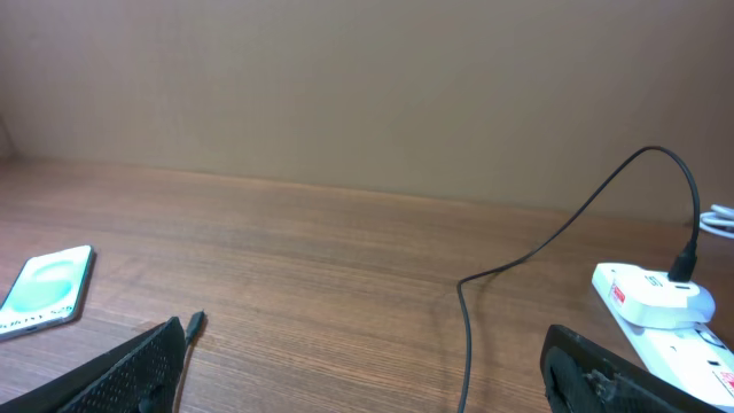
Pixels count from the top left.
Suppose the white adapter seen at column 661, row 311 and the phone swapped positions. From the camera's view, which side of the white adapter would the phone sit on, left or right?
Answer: Right
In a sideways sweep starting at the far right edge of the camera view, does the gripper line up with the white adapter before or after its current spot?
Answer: Before
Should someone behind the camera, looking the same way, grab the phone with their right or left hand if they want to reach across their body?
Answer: Right
